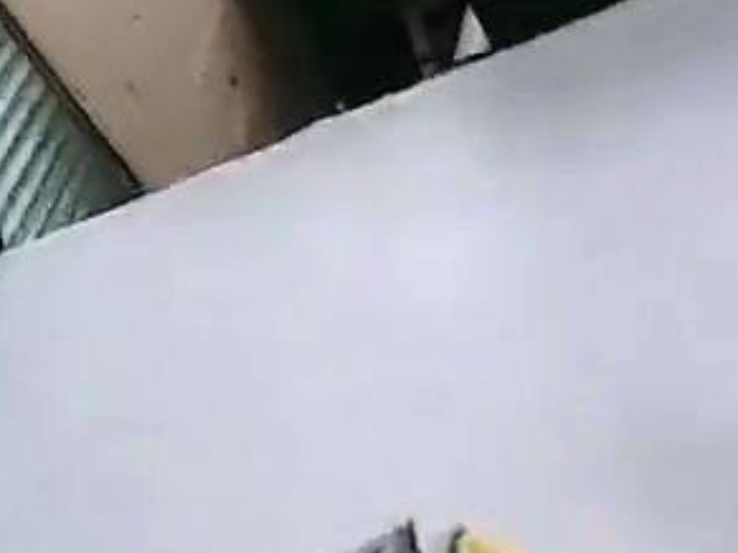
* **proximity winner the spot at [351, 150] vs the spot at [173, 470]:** The spot at [173, 470].
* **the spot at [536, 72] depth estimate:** 42.9 cm.
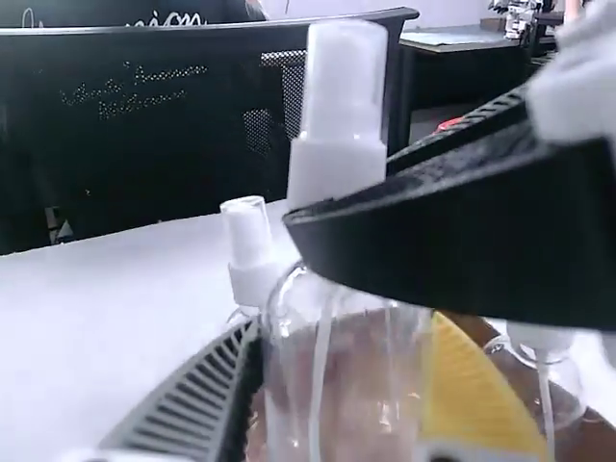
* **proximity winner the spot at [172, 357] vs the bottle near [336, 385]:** The bottle near [336, 385].
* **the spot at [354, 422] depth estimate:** 9.9 cm.
